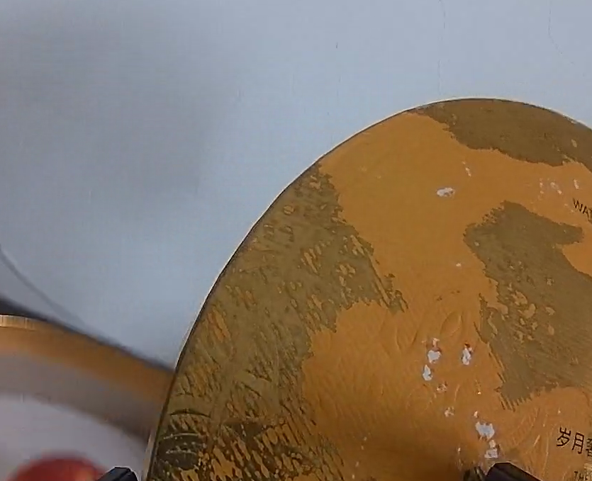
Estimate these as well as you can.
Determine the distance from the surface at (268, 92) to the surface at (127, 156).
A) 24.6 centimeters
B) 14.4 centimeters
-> B) 14.4 centimeters
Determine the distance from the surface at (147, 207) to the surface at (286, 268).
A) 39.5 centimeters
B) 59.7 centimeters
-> A) 39.5 centimeters
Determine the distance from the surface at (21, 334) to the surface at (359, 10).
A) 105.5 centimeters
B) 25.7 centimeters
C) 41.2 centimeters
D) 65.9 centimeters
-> C) 41.2 centimeters
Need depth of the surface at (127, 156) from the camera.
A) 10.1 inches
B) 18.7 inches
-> B) 18.7 inches
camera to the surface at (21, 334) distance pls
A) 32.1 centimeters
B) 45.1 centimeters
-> A) 32.1 centimeters
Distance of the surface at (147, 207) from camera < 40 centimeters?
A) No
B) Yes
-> A) No
